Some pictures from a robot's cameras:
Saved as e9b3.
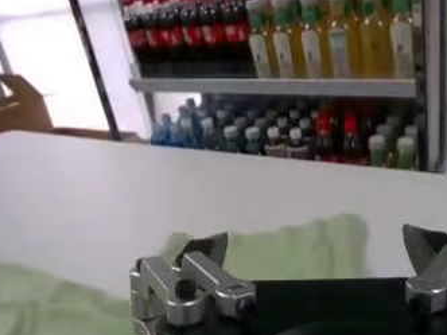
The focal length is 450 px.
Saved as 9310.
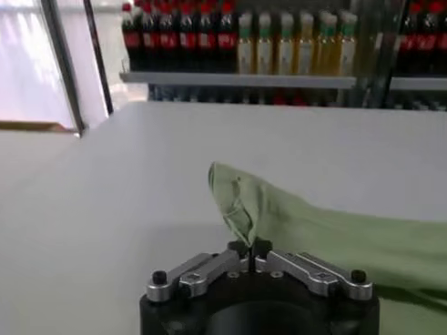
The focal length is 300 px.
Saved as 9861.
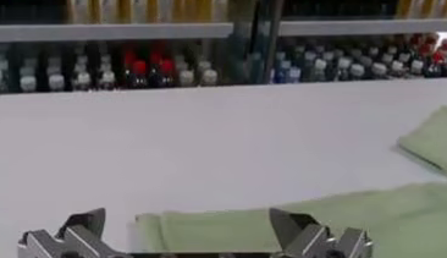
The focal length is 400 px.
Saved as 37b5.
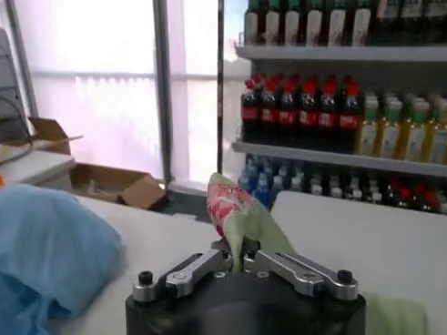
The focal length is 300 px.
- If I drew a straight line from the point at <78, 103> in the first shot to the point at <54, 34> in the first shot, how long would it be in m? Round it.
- 0.4 metres
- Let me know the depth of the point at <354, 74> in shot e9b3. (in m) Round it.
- 1.0 metres
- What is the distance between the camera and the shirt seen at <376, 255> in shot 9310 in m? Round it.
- 0.3 metres
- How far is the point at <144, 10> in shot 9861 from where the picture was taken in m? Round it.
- 1.0 metres
